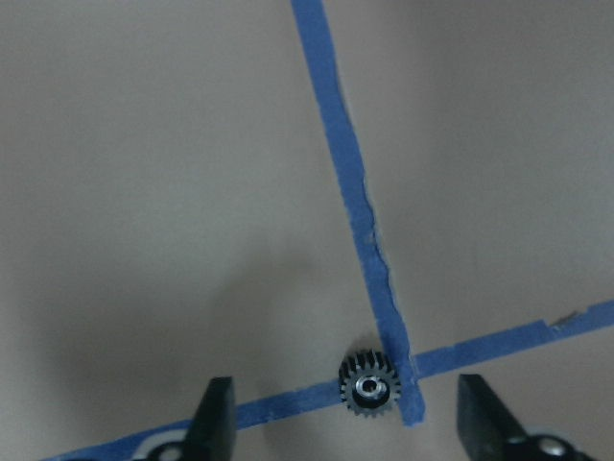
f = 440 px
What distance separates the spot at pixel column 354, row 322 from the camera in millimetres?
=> 165
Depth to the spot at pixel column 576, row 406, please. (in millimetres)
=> 172
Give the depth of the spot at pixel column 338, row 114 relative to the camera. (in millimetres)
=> 152
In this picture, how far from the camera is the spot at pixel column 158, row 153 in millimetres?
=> 153
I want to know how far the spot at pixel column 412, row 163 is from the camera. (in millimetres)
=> 155
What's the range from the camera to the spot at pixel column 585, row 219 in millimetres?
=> 160
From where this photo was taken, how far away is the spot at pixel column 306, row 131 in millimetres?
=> 153
